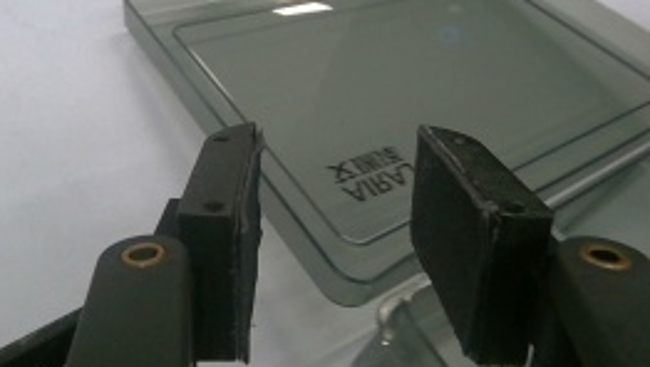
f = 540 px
Q: I need to know: is the point at x=11, y=137 over 77 millimetres from the camera? (Y/N)
A: Y.
Q: Depth of the point at x=641, y=50 from the viewer, in millimetres? No need to be exact. Reply in plain English.
A: 283 millimetres from the camera.
Q: Depth to the point at x=311, y=269, please. (Unit: millimetres) No need to be exact. Reply in plain English.
A: Estimated at 155 millimetres.
Q: Which is at a greater distance from the camera, the point at x=559, y=35 or the point at x=26, y=122? Reply in plain English.
A: Looks like the point at x=559, y=35.
Q: Is the point at x=298, y=291 in excess of 300 millimetres from the lens? (Y/N)
A: N.
